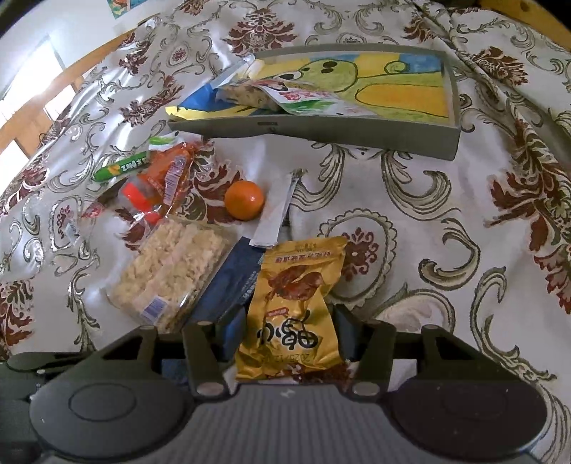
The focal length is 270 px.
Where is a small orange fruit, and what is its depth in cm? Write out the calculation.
Location: (244, 198)
Opposite edges: (237, 219), (250, 181)
Apparent size = √((250 − 237)² + (219 − 181)²) = 40 px
Real size ≈ 3.4 cm
Depth = focal length × real size ÷ apparent size = 270 × 3.4 ÷ 40 = 22.9 cm
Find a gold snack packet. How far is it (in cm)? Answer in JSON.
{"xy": [290, 329], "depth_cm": 12.0}
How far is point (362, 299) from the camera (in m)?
0.149
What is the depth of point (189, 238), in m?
0.210
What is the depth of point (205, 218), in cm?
23.6
